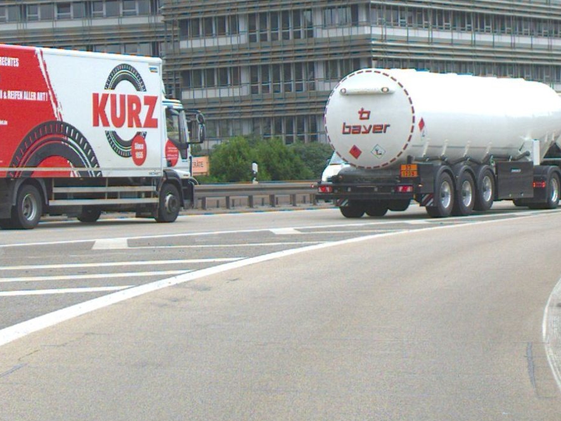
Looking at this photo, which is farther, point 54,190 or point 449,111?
point 449,111

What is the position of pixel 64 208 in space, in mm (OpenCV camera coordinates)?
(-4268, -34, 42942)

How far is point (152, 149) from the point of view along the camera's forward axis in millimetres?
45489

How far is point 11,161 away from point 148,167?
4.84 m

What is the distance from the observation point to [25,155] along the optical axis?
41224 millimetres

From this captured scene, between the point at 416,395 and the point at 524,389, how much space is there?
0.80 m

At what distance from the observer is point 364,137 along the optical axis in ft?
158

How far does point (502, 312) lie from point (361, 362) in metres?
4.81

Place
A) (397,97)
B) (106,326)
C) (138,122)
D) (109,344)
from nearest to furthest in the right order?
(109,344) → (106,326) → (138,122) → (397,97)

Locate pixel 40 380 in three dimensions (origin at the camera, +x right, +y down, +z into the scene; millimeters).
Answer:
(-1552, 1092, 14008)

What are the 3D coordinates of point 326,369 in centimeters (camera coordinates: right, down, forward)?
(31, 109, 1493)

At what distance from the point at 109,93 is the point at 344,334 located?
26.8 metres

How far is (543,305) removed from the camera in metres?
20.7

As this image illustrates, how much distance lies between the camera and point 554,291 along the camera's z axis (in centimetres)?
2258

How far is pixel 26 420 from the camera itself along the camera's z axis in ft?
39.6

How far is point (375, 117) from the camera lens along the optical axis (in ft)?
158

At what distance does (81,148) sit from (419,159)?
28.4ft

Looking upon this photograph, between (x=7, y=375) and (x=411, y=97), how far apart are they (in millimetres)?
33812

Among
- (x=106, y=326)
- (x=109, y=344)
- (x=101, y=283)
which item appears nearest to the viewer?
(x=109, y=344)

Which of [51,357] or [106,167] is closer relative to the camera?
[51,357]

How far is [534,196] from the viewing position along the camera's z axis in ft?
176

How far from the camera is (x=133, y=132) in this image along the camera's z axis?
4471 centimetres

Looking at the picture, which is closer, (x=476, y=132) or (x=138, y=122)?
(x=138, y=122)
